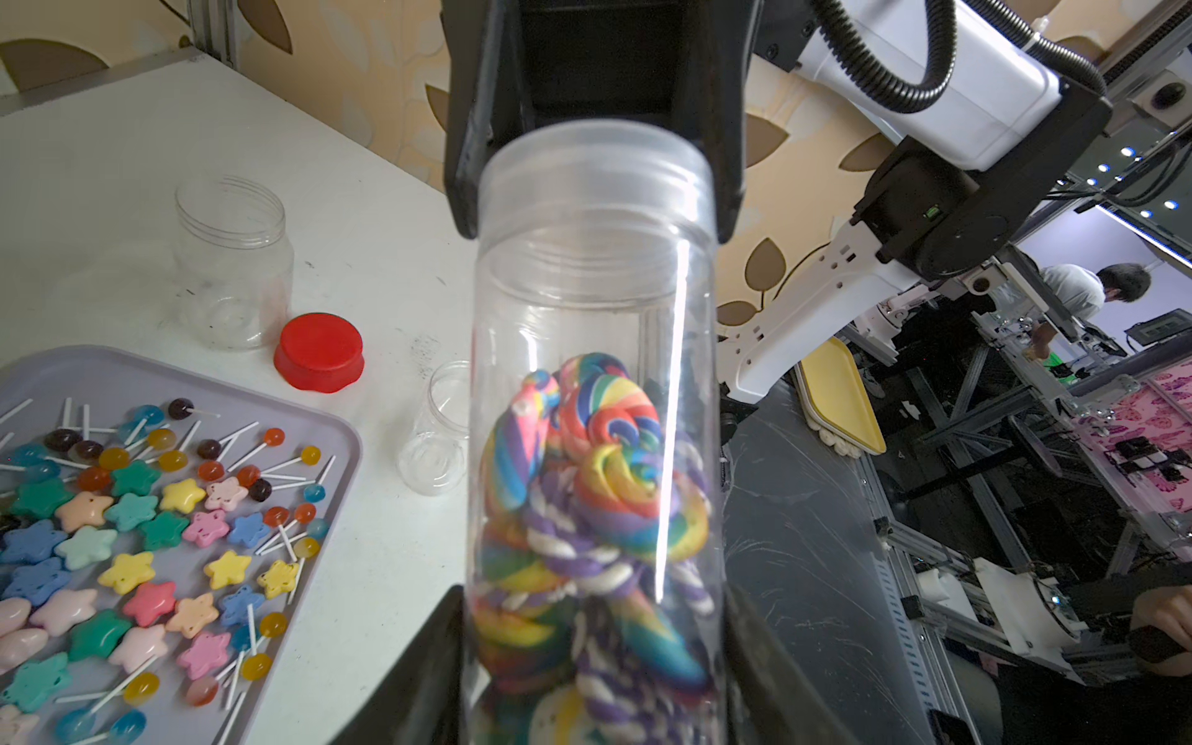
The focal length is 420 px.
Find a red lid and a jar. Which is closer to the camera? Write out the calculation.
Red lid: at (320, 347), depth ≈ 38.3 cm
Jar: at (233, 252), depth ≈ 30.2 cm
Comparison: 30.2 < 38.3
Closer to the camera: jar
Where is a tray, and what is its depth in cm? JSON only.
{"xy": [109, 379], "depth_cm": 31.4}
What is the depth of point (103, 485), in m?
0.278
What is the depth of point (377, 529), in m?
0.352
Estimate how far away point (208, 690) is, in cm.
25.2
